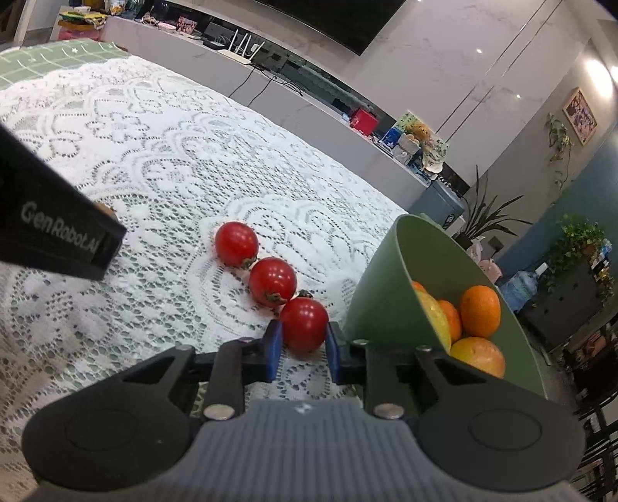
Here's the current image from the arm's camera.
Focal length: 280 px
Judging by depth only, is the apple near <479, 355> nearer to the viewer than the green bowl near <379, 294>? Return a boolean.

False

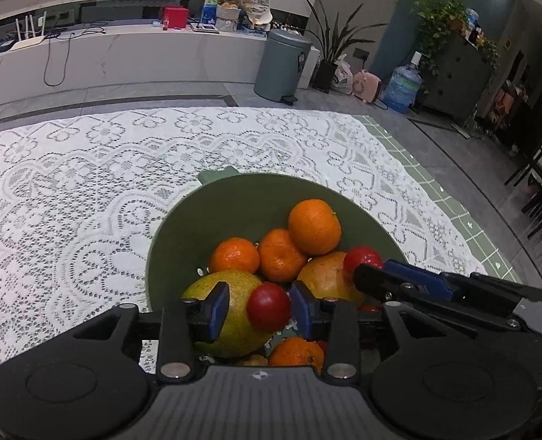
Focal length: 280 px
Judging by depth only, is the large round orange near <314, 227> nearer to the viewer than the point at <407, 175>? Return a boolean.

True

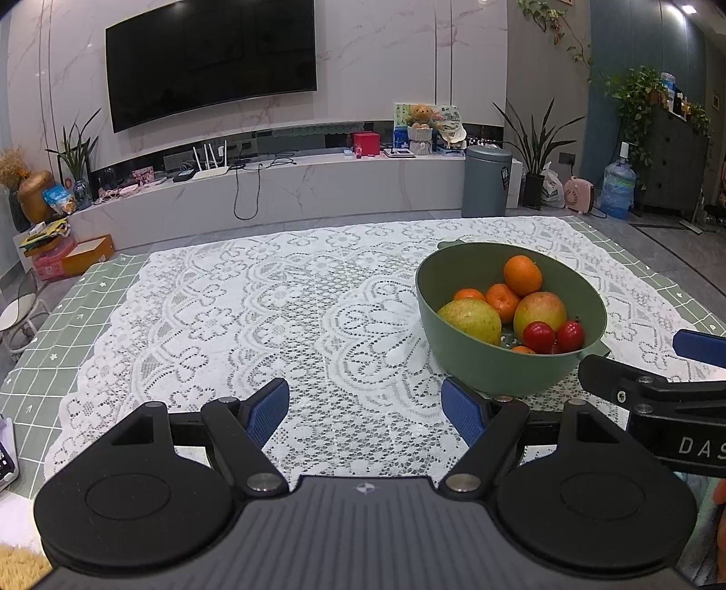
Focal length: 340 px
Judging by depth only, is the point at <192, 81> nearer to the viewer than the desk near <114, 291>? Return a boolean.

False

